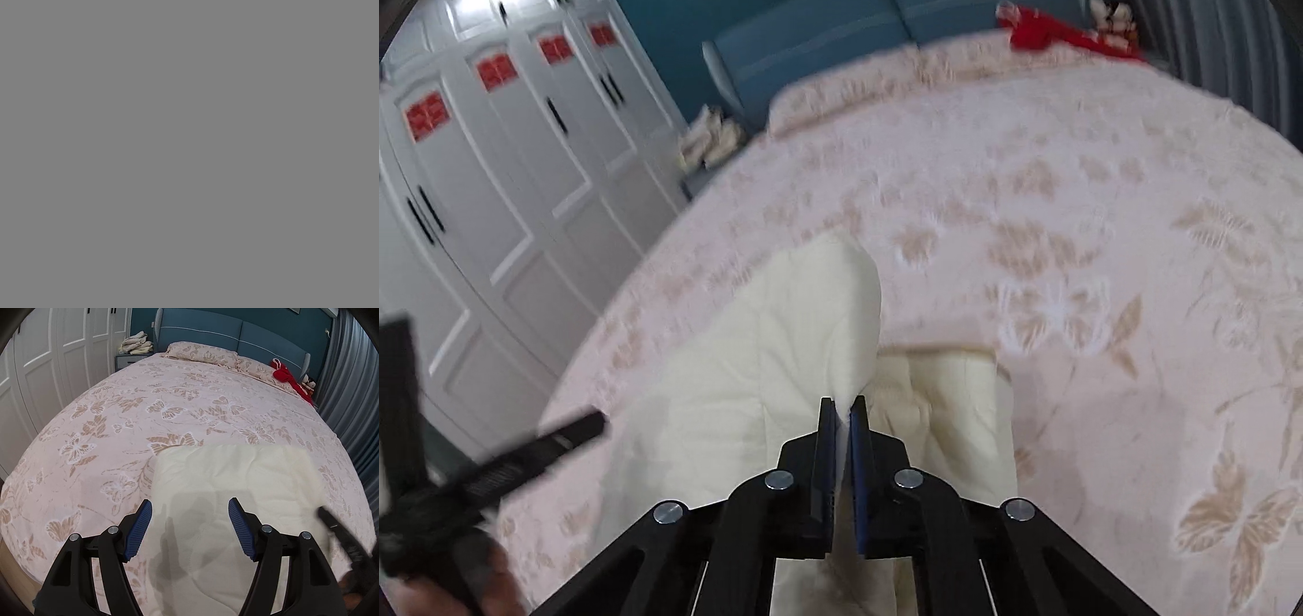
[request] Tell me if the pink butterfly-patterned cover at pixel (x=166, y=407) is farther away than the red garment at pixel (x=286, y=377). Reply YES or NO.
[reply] NO
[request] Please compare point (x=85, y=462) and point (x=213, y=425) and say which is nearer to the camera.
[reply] point (x=85, y=462)
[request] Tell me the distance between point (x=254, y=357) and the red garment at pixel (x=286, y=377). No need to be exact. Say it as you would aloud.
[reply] seventeen inches
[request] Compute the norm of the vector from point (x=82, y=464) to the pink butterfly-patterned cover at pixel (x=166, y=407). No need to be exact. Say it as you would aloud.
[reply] thirteen inches
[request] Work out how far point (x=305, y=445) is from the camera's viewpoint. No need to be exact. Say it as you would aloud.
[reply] twenty inches
